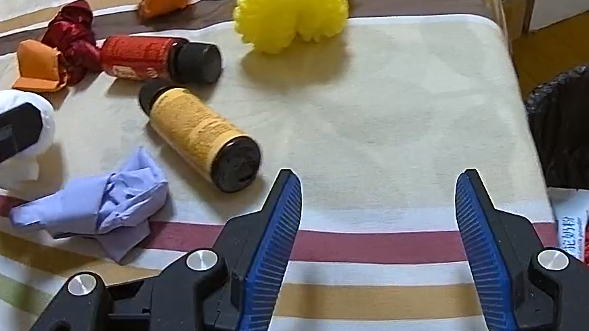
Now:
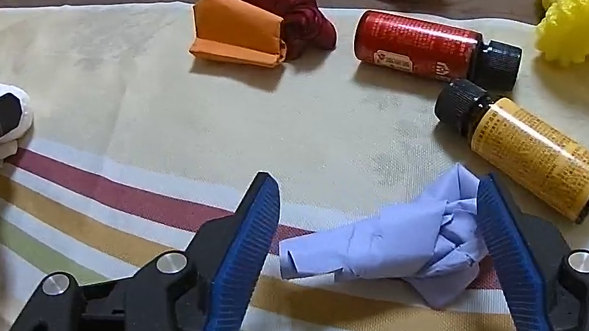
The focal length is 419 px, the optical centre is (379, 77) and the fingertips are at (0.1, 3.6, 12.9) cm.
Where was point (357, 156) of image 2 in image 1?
[94, 150]
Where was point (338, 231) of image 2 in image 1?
[42, 199]
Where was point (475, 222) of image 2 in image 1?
[125, 188]
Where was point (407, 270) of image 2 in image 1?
[86, 227]
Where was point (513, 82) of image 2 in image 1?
[218, 75]
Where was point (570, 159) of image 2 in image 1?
[200, 132]
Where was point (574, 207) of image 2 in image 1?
[208, 176]
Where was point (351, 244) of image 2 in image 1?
[48, 206]
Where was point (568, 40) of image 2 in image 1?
[264, 27]
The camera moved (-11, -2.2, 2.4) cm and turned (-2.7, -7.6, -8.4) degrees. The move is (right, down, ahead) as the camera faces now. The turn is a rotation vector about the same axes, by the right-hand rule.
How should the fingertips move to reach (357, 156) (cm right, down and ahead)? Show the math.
Match in image 1: (94, 150)
Lens distortion: too large to triangulate
Estimated depth ~ 15.9 cm
Right of the camera = (x - centre x) * depth / focal length = (357 - 379) * 15.9 / 419 = -0.8 cm
Down from the camera = (y - centre y) * depth / focal length = (156 - 77) * 15.9 / 419 = 3.0 cm
Offset = (right, down, depth) - fingertips = (-0.8, 3.0, 15.9) - (0.1, 3.6, 12.9) = (-0.9, -0.6, 3.0) cm
If I closed now, would that point be between the fingertips? no
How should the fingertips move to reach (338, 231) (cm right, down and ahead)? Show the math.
Match in image 1: (42, 199)
Lens distortion: too large to triangulate
Estimated depth ~ 11.7 cm
Right of the camera ~ -1.2 cm
Down from the camera ~ 4.5 cm
Offset = (right, down, depth) - fingertips = (-1.2, 4.5, 11.7) - (0.1, 3.6, 12.9) = (-1.3, 0.9, -1.2) cm
If I closed now, would that point be between the fingertips? yes
